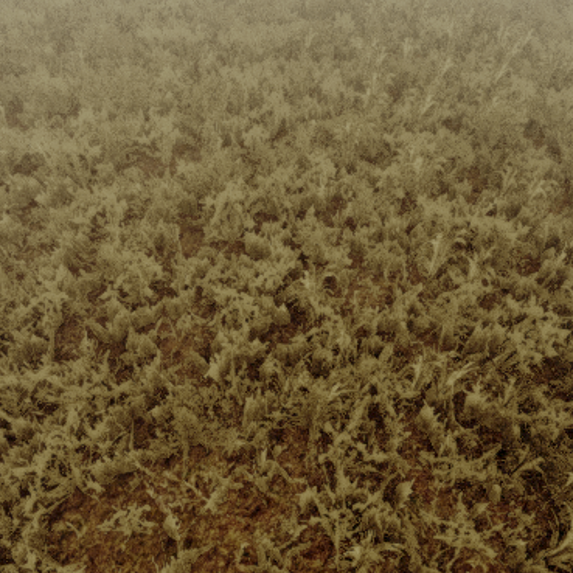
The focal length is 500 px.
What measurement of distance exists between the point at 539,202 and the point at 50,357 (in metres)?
5.22

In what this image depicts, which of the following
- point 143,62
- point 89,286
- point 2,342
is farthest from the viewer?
point 143,62

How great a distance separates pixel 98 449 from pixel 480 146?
18.2ft

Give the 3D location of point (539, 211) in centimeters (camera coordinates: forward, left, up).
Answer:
(557, -305, 90)

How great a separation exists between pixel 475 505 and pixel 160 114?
569 cm

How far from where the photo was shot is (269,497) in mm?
4039

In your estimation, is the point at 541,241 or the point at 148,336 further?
the point at 541,241

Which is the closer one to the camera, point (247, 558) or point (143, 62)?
point (247, 558)

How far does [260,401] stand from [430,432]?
143 cm

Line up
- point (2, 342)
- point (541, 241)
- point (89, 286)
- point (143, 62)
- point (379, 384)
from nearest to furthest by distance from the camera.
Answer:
point (379, 384) < point (2, 342) < point (89, 286) < point (541, 241) < point (143, 62)

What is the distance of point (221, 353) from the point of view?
433 cm

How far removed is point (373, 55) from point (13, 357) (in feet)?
19.1

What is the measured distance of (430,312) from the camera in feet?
15.7

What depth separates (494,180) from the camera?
18.4 feet

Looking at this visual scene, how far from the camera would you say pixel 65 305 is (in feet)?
16.1

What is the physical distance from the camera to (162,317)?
4.83m

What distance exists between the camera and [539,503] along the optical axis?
3640mm

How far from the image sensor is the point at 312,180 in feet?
19.5

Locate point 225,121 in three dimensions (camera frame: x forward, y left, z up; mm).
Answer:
(6176, 750, 2104)

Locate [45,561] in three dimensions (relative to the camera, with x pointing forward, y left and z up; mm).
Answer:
(3581, 1435, -1633)

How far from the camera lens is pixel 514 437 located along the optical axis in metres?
4.00

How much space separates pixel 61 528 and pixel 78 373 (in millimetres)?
1022

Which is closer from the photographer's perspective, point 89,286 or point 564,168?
point 89,286
